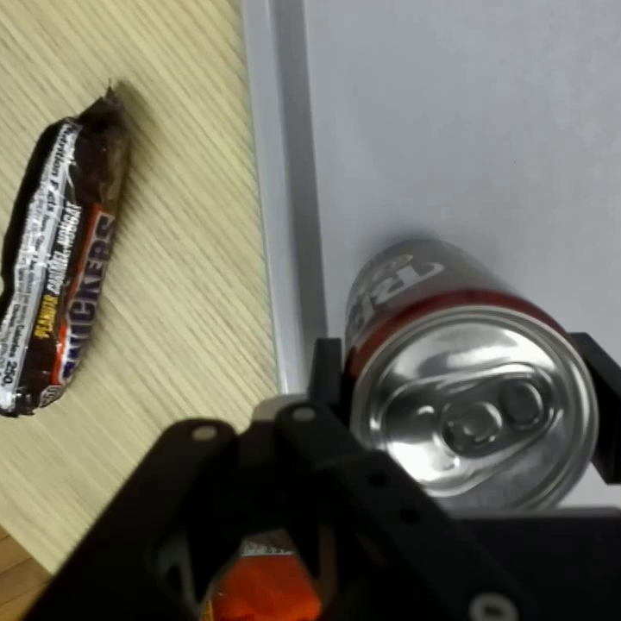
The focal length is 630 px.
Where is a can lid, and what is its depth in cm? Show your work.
Position in the image: (473, 393)
Endpoints: (392, 335), (578, 478)
Size in pixels = sqrt((578 - 392)^2 + (478 - 335)^2) = 235 px
Actual size: about 5.2 cm
Distance = focal length * actual size / size in pixels = 630 * 5.2 / 235 = 13.9 cm
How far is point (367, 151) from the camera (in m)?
0.236
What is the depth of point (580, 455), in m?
0.140
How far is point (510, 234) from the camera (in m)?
0.244
